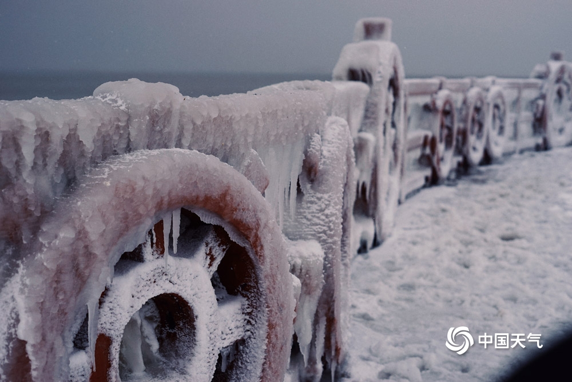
Input: Could you tell me how long the icicle near x=92, y=327 is in the real world? Give it in m. A rough figure will do.
Output: At full length, the icicle near x=92, y=327 measures close to 0.2 m.
Input: Looking at this photo, what's the depth of the icicle near x=92, y=327? Give it in m. A rough figure will do.
Output: The range from the camera to the icicle near x=92, y=327 is 2.2 m.
Input: Whats the length of the ice-covered balustrade column near x=377, y=121
Give it in m. A rough figure will do.
Output: Physically, the ice-covered balustrade column near x=377, y=121 is about 1.2 m in length.
Input: What's the overall length of the railing pillar cap near x=373, y=29? Give it in m. A rough figure will do.
Output: The maximum extent of the railing pillar cap near x=373, y=29 is roughly 0.2 m.
